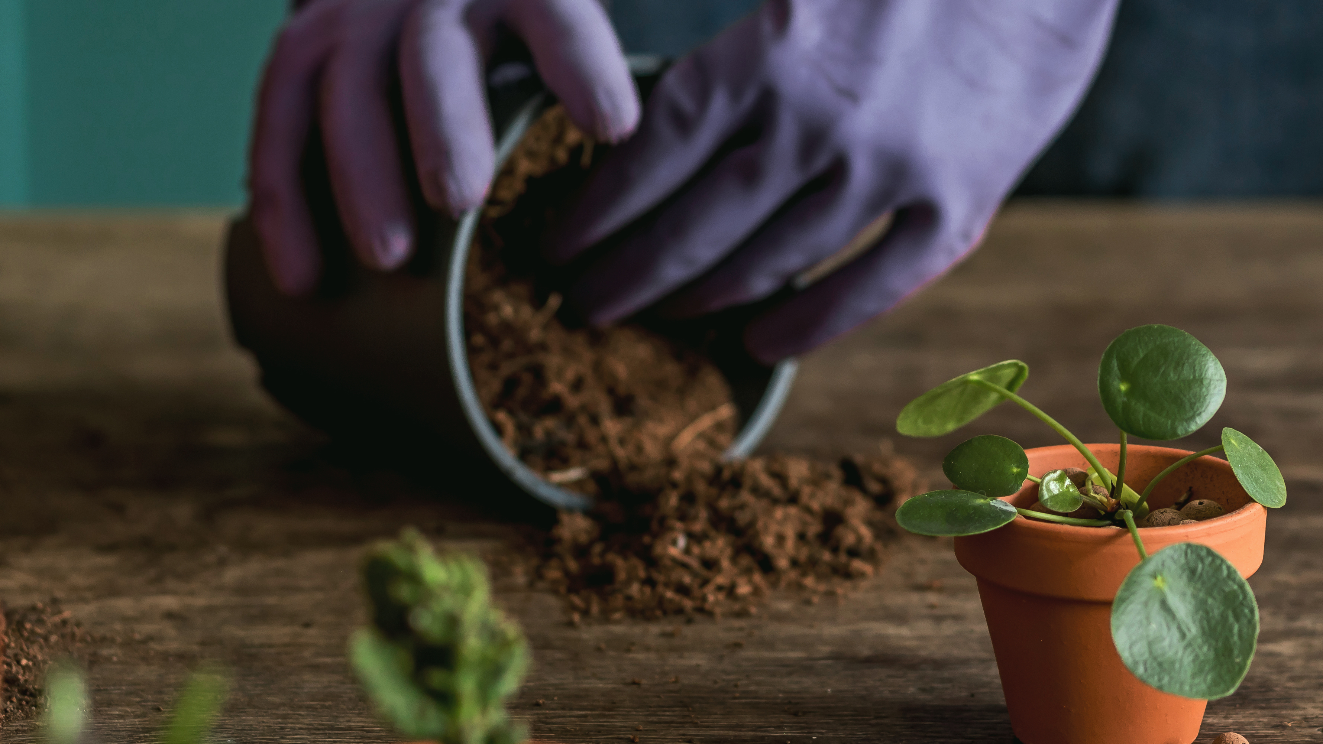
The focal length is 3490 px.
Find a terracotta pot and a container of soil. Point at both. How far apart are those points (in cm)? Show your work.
Terracotta pot: pixel (1079, 614), depth ≈ 71.7 cm
Container of soil: pixel (500, 337), depth ≈ 86.1 cm
Difference across the image ≈ 14.6 cm
Depth difference = 86.1 − 71.7 = 14.4 cm
Distance = √(difference across the image² + depth difference²) = √(14.6² + 14.4²) = 20.5 cm
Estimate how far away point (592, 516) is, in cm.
84.0
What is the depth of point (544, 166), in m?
0.872
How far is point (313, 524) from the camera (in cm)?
84.5
